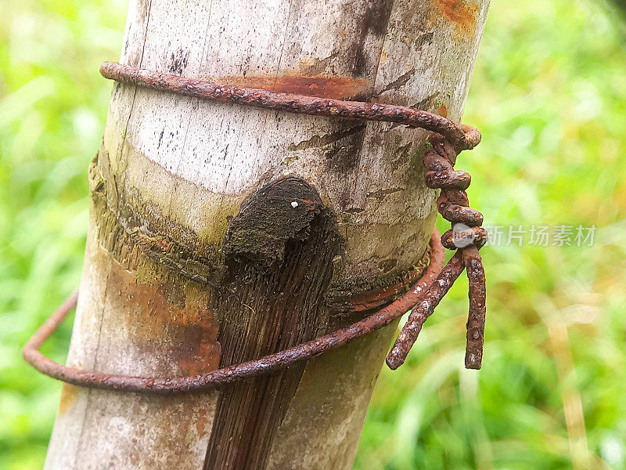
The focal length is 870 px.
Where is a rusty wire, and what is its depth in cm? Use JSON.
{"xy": [373, 322], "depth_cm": 18.1}
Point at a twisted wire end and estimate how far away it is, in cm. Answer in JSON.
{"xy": [458, 241], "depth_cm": 17.9}
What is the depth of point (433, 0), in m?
0.168
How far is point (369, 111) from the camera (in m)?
0.166
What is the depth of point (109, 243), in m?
0.191
